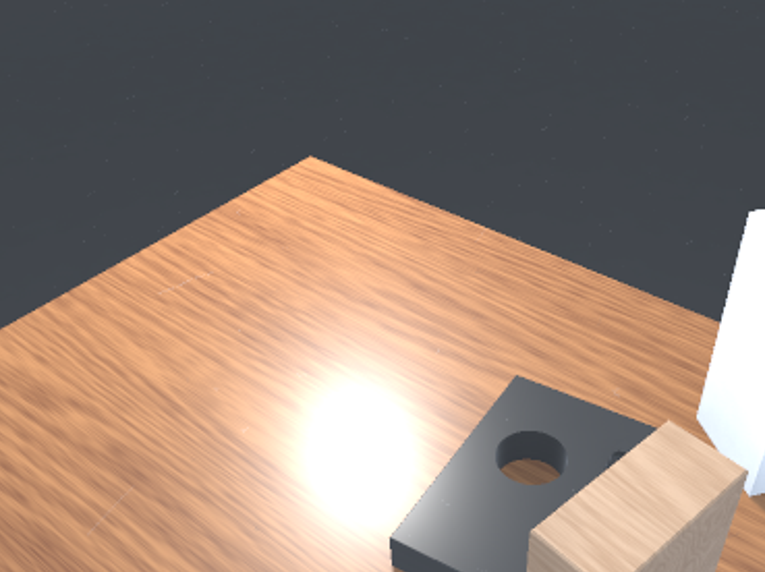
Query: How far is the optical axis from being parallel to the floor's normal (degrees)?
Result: 53 degrees
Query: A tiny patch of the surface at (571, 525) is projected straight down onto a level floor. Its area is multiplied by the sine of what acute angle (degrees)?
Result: 90 degrees
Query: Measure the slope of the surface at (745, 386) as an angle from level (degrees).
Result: 90 degrees
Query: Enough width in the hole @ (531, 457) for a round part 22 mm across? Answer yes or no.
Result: yes
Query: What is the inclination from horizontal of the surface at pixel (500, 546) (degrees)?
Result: 0 degrees
